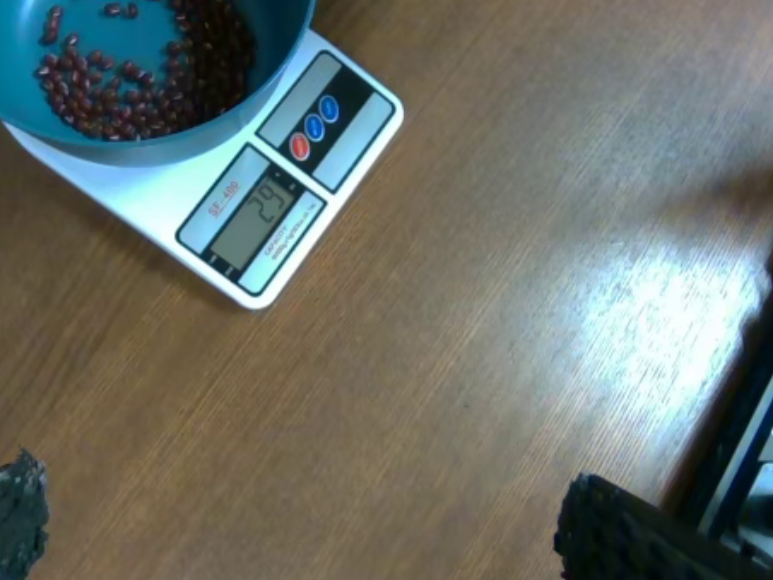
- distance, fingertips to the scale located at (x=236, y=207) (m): 0.23
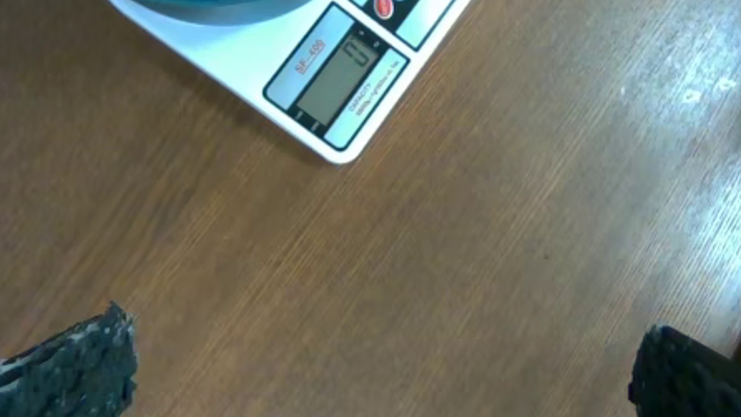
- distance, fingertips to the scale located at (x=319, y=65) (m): 0.23
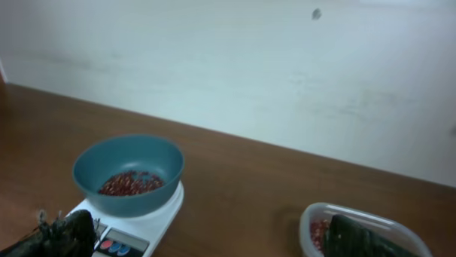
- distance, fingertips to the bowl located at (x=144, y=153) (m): 0.39
